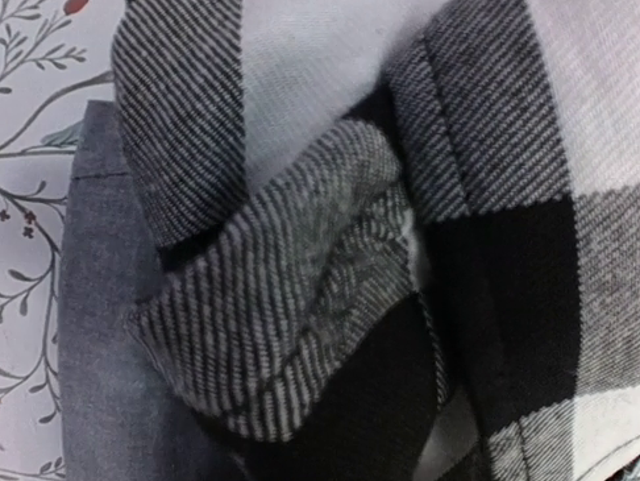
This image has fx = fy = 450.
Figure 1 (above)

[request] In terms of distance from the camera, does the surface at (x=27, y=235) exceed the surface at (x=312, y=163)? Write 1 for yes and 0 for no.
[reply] 1
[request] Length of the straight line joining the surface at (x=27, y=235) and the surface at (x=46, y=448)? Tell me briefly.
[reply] It's about 3.3 in.
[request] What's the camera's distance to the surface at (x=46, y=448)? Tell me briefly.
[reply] 5.5 in, roughly.
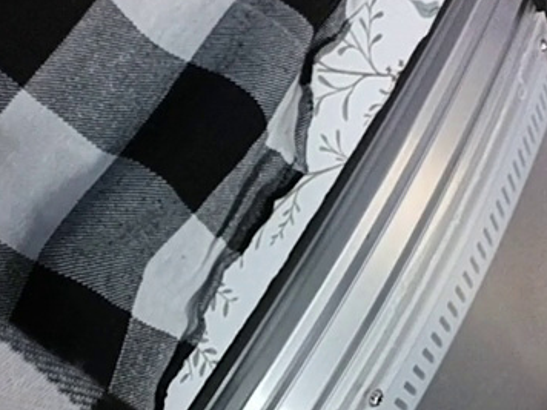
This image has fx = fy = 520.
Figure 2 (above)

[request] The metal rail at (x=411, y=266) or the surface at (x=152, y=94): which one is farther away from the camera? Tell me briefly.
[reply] The metal rail at (x=411, y=266), I'd say.
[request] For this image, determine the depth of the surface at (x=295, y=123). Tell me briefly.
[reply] It's about 8.1 in away.
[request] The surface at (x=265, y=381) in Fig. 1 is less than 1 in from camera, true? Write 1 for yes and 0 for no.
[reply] 0
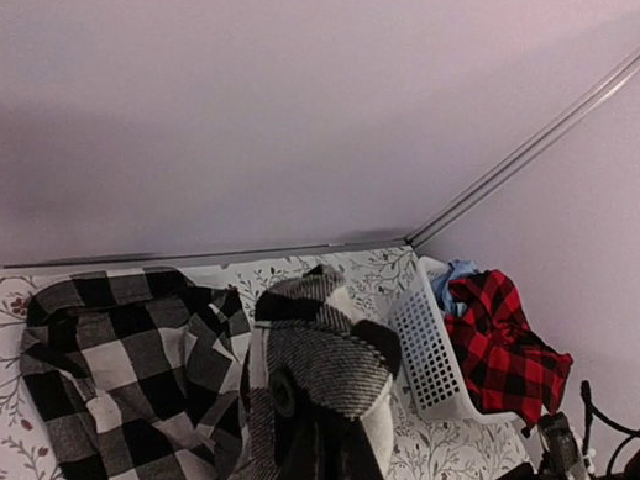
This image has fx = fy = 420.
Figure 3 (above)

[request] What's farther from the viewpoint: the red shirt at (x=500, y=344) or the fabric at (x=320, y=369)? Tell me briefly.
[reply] The red shirt lies farther out.
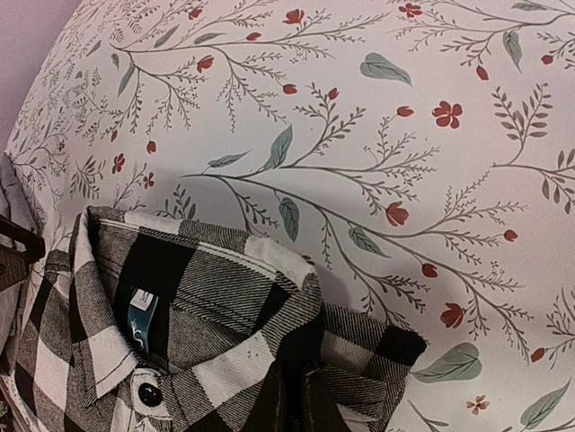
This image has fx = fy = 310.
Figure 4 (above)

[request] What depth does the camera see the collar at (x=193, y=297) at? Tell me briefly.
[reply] Around 4.8 in.
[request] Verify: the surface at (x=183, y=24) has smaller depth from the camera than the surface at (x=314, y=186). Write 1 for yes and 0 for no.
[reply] 0
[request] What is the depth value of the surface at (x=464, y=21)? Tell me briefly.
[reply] I'd estimate 5.6 in.
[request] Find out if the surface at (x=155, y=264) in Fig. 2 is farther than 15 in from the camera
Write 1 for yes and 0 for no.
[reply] 0
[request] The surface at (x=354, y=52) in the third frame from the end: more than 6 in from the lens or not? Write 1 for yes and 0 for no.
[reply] 1
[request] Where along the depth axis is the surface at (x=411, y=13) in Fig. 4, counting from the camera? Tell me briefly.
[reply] 6.1 in or so.
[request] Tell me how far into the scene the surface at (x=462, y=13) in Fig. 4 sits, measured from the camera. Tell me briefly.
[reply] Roughly 5.7 in.
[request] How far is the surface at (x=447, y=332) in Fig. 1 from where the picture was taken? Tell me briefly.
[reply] The camera is 2.4 in from the surface at (x=447, y=332) in Fig. 1.
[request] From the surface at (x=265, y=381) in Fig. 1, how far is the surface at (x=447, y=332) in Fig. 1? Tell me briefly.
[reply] That's roughly 1.1 in.
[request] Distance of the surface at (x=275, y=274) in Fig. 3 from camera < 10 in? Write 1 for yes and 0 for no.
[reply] 0
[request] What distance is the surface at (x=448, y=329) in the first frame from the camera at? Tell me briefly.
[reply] Around 2.4 in.
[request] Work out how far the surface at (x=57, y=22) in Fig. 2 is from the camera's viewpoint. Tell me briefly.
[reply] Close to 5.5 in.
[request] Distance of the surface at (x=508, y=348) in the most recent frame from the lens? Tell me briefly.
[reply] The camera is 4.3 in from the surface at (x=508, y=348) in the most recent frame.
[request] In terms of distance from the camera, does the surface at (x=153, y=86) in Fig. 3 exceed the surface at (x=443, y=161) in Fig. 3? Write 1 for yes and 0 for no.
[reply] 0
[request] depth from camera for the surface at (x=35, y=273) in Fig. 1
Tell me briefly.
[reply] Roughly 5.3 in from the viewpoint.
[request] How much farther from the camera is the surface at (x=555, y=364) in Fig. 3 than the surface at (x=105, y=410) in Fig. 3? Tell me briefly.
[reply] Something like 14.3 in.
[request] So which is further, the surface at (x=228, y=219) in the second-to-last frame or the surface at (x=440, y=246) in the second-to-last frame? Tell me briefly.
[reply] The surface at (x=440, y=246) in the second-to-last frame is more distant.
